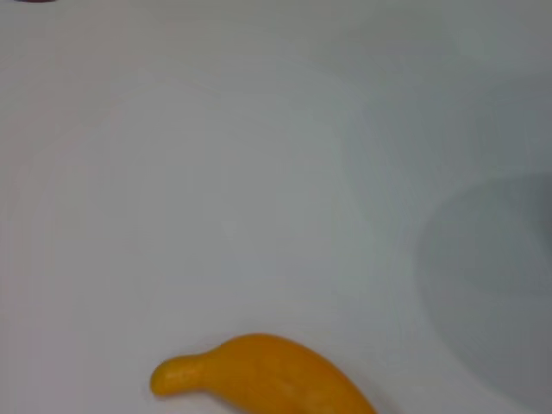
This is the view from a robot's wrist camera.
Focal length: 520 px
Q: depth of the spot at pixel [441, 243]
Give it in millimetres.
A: 295 millimetres
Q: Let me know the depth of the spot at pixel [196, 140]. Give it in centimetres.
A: 34.7 centimetres
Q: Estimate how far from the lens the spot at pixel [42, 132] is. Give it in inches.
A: 14.0 inches
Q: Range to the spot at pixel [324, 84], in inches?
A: 14.8 inches
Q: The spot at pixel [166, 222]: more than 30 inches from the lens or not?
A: No
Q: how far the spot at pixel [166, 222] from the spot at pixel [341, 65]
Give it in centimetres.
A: 17.8 centimetres
